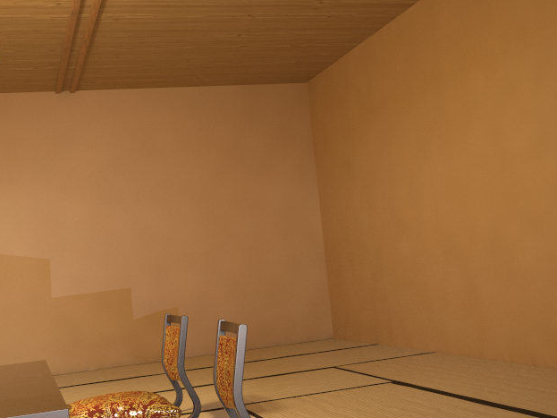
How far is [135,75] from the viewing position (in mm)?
6844

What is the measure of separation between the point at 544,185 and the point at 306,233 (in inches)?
133

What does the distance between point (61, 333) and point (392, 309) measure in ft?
9.44

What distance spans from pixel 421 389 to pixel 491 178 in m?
1.50

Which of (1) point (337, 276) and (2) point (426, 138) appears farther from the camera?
(1) point (337, 276)

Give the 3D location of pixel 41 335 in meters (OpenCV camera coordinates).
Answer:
(-2.07, 1.10, 6.80)

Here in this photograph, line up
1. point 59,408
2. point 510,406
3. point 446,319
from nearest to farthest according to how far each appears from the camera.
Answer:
point 59,408 → point 510,406 → point 446,319

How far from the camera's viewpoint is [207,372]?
5919 millimetres

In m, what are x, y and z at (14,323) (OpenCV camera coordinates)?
(-2.29, 0.99, 6.74)

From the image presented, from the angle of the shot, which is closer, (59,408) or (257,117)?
(59,408)

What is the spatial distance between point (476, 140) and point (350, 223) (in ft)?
6.94

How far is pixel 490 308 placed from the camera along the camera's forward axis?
5.13 metres

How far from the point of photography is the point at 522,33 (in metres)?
4.67

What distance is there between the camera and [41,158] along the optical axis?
696cm

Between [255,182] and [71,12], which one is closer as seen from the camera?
[71,12]

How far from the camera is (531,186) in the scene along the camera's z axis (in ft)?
15.3

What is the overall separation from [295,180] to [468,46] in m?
2.83

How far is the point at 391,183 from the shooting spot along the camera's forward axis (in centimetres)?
631

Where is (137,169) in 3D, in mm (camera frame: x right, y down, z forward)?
(-1290, -358, 7221)

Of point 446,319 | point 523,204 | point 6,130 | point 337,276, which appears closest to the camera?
point 523,204

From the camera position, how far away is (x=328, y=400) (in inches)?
166

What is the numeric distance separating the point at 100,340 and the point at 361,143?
286 cm

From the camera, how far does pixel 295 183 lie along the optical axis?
770 centimetres
